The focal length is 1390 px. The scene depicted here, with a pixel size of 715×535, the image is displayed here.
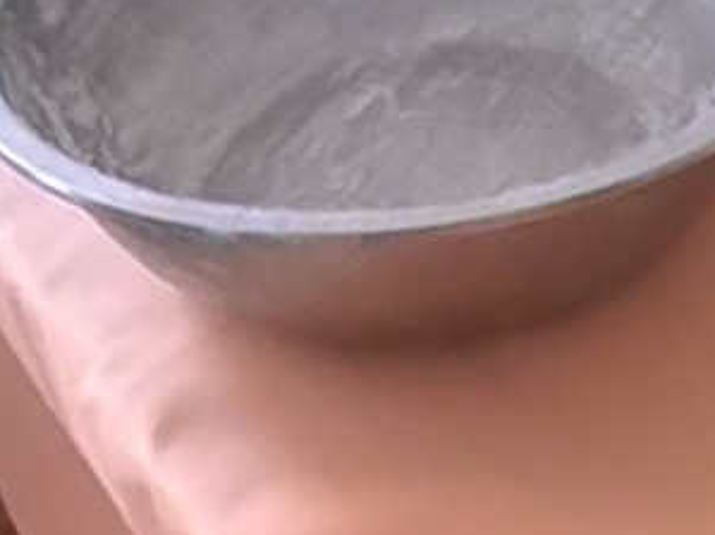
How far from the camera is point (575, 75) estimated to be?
0.652 m

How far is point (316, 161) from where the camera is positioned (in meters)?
0.624

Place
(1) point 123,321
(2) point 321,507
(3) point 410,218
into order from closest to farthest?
(3) point 410,218, (2) point 321,507, (1) point 123,321

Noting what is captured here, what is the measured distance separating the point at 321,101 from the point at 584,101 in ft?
0.408

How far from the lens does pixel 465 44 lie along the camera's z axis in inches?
26.81

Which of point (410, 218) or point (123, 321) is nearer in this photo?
point (410, 218)

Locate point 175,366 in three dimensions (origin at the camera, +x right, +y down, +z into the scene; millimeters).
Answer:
(-66, 36, 520)

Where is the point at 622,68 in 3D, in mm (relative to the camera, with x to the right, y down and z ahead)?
(127, -95, 650)

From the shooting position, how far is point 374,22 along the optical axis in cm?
69.3

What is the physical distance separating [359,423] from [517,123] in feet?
0.626

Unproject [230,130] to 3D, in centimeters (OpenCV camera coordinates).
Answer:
(-5.9, -6.4, 64.8)

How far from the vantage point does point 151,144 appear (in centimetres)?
62.8

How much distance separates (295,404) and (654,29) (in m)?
0.268

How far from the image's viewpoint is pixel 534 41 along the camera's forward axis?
0.676 m

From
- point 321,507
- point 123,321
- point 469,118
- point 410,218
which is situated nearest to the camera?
point 410,218

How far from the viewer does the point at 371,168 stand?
616mm

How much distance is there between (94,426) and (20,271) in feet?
0.309

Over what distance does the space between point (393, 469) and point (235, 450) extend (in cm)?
5.5

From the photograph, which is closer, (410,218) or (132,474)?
(410,218)

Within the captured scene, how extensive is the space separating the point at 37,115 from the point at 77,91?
0.054 metres

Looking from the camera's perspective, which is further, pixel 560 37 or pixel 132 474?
pixel 560 37

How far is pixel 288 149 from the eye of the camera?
0.633m

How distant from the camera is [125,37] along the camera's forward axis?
0.635m
